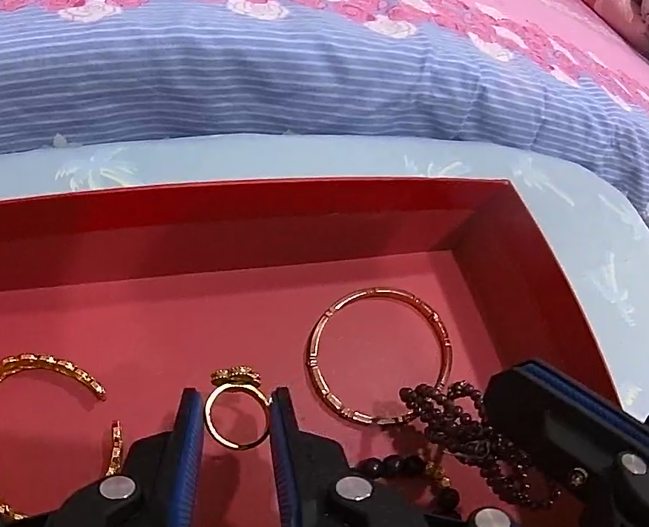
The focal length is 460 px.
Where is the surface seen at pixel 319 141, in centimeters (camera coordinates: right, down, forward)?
(-0.1, -6.6, 24.2)

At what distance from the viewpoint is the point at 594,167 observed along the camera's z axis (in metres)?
0.358

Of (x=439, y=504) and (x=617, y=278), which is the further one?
(x=617, y=278)

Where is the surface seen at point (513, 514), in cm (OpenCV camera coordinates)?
(7.9, 9.4, 14.8)

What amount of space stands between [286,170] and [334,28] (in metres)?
0.113

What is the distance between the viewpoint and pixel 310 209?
160 millimetres

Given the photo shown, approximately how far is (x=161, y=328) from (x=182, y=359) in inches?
0.55

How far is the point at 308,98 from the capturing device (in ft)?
0.857

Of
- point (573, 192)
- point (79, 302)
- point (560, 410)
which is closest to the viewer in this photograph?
point (560, 410)

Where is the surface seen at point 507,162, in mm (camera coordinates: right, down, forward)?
(124, -66, 283)

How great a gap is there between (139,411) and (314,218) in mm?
91

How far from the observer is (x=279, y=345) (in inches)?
6.48

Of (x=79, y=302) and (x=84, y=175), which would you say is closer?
(x=79, y=302)

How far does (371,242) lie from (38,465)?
15.1cm

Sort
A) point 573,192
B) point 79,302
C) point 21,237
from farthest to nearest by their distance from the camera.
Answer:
point 573,192, point 79,302, point 21,237

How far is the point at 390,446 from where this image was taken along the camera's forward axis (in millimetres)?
154

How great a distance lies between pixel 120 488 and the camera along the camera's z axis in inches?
2.75

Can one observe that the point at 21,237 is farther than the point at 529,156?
No

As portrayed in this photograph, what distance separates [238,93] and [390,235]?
0.129m

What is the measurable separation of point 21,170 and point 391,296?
0.591 ft

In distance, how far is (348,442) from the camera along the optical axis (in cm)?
15.0

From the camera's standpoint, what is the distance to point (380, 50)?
0.874 ft

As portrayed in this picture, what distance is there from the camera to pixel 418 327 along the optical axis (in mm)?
185
